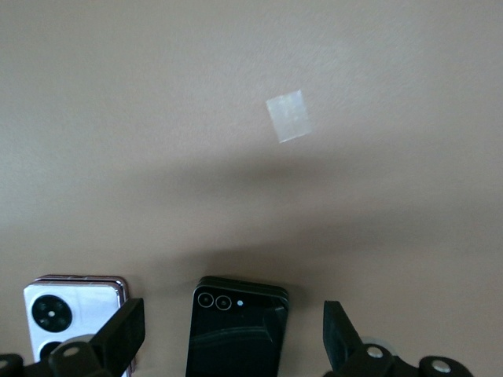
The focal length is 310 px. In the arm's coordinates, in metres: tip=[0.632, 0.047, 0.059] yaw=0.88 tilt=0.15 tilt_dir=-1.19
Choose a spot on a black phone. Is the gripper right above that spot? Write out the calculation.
Black phone: pixel (238, 325)
Going straight down, the gripper lands at: (246, 255)
Error right in the image: about -0.005 m
Error up in the image: about -0.050 m
Image right, in the arm's axes = (cos(yaw), sin(yaw)) = (cos(0.88), sin(0.88)) = (0.637, 0.771)
Image up, in the arm's axes = (-sin(yaw), cos(yaw)) = (-0.771, 0.637)
Move = error right * image right + error up * image up = -0.005 * (0.637, 0.771) + (-0.050) * (-0.771, 0.637) = (0.035, -0.036) m
Goal = tip + move = (0.632, 0.047) + (0.035, -0.036) = (0.667, 0.011) m
Distance to move = sqrt(0.035^2 + (-0.036)^2) = 0.050 m
Lined up (within 0.02 m)? 0.050 >= 0.02, so no
